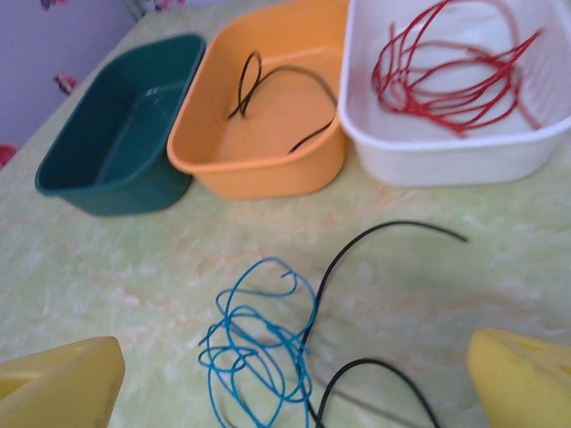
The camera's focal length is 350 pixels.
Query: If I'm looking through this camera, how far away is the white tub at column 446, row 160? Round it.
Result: Around 24cm
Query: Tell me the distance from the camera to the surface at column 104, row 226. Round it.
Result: Around 38cm
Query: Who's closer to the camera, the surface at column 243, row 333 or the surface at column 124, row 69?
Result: The surface at column 243, row 333
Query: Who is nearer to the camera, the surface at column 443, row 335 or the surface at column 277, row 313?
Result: The surface at column 443, row 335
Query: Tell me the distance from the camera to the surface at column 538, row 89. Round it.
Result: Around 28cm
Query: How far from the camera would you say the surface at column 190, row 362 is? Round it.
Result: Around 27cm
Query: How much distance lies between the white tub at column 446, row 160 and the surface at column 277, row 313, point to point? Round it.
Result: Around 16cm
